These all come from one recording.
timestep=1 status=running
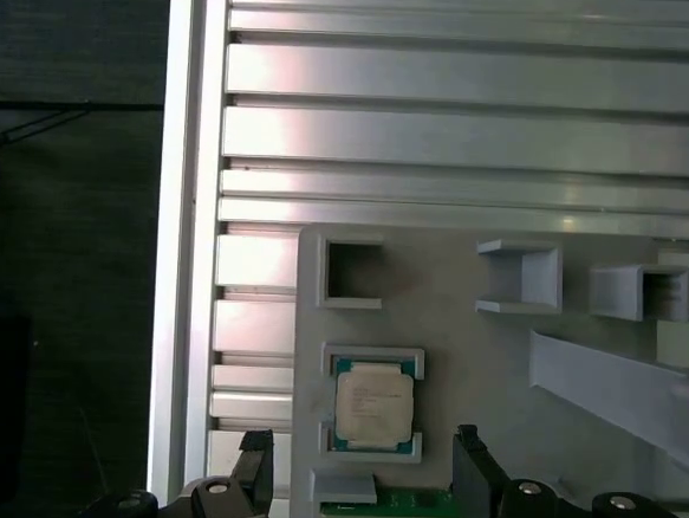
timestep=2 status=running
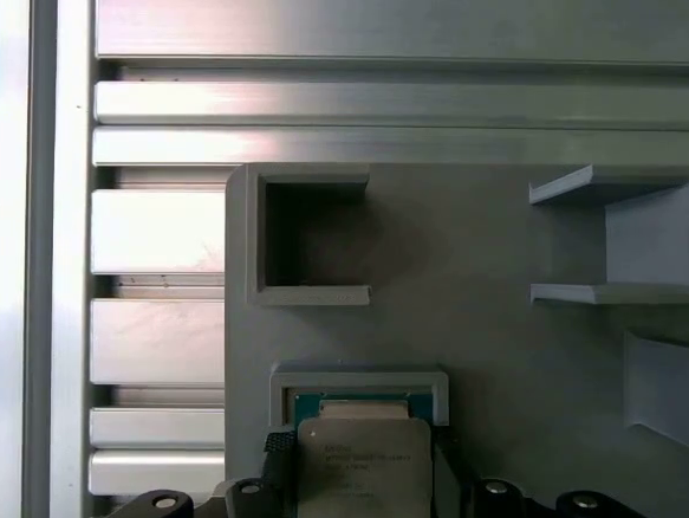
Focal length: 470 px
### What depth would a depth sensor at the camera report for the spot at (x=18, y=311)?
16.7 cm or so.

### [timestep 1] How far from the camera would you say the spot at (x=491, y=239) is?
28.5 cm, roughly.

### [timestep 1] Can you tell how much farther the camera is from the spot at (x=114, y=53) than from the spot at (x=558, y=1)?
That's about 87.6 cm.

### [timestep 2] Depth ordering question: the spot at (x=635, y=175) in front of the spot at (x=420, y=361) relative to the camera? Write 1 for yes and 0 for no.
1

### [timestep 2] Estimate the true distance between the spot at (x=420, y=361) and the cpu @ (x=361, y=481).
~4.4 cm

